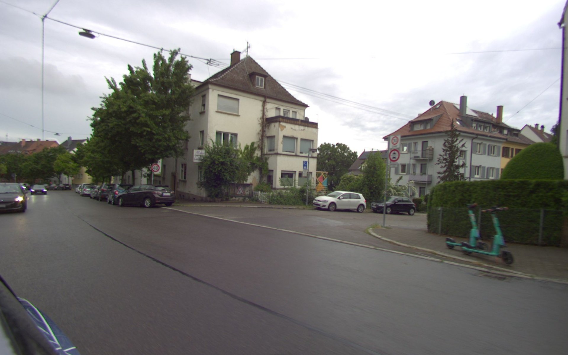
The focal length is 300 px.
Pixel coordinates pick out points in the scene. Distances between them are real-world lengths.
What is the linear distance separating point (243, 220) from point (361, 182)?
16.8 m

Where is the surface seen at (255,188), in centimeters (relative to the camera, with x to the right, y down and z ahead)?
(-204, 94, 2514)

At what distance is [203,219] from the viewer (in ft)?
42.7

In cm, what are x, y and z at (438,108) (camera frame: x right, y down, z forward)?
(2211, -920, 4109)

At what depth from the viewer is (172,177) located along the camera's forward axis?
30.3m

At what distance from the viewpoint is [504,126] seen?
41.4m

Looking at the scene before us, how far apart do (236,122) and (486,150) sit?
3333cm

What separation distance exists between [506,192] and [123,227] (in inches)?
491

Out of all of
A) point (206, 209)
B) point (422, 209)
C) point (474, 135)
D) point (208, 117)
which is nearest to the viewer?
point (206, 209)

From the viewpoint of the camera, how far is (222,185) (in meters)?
23.0

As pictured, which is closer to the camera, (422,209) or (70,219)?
(70,219)

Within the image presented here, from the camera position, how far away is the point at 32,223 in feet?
35.7

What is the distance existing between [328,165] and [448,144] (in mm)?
39386

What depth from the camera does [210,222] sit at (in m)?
12.2

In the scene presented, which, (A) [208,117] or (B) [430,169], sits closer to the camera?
(A) [208,117]

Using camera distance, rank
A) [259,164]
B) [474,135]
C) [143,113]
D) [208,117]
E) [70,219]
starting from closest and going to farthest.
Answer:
[70,219], [143,113], [208,117], [259,164], [474,135]

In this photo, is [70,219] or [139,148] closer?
[70,219]

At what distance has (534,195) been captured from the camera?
28.6 ft

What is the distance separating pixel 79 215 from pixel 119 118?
13014mm

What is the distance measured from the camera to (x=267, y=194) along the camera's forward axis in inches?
989

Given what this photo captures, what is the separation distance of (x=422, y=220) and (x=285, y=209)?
969cm

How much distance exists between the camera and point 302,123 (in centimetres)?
2701

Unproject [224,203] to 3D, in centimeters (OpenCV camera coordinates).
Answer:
(-430, 205, 2287)
